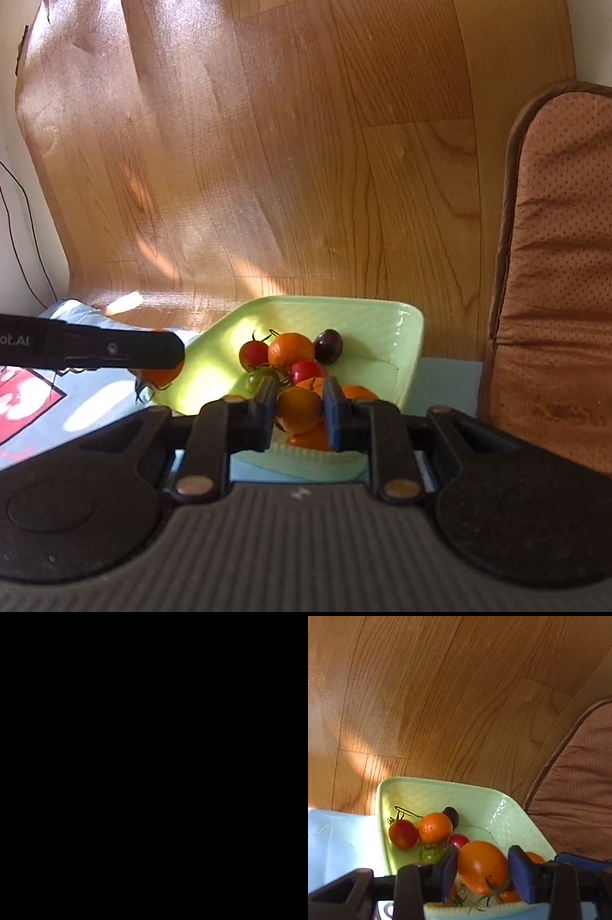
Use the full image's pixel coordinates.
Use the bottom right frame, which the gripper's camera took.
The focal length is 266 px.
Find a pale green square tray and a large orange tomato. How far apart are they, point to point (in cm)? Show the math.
Pale green square tray: at (501, 806), depth ≈ 34.1 cm
Large orange tomato: at (482, 866), depth ≈ 14.4 cm
Offset in the image plane ≈ 3.1 cm
Depth offset = 34.1 - 14.4 = 19.7 cm
Straight-line distance = √(offset in the image plane² + depth offset²) = √(3.1² + 19.7²) = 19.9 cm
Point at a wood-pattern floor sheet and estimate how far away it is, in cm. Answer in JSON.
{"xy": [409, 671], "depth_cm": 24.2}
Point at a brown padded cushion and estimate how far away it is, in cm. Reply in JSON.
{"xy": [598, 788], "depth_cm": 45.4}
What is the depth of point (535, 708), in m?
0.327
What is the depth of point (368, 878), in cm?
8.7
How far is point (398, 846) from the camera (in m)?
0.249
